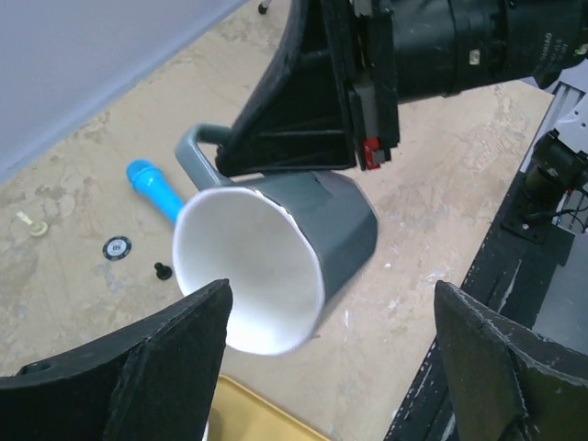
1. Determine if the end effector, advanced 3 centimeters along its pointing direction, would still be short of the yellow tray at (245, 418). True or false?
True
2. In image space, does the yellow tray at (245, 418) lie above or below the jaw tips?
Below
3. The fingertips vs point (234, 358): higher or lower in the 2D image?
Higher
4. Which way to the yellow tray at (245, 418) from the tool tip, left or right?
Left
